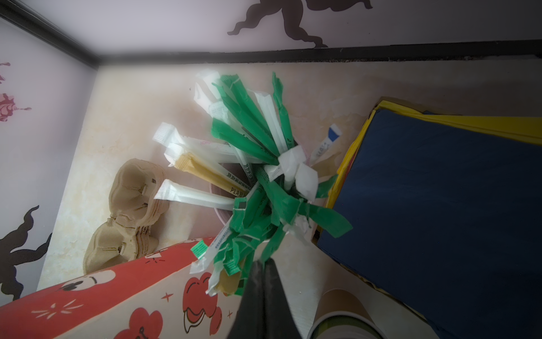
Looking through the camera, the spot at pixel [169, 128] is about 5.5in away.
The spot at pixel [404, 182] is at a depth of 9.4in.
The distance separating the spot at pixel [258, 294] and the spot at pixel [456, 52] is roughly 16.9in.
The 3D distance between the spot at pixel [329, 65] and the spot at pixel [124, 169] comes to 16.4in.
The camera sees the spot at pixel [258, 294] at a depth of 2.8in.
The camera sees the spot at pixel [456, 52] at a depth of 11.6in.
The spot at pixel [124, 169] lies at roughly 14.1in from the camera.
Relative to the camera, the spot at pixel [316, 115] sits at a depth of 13.0in.
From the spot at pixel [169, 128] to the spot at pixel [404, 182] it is 10.7in.
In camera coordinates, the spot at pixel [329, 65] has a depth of 13.3in.
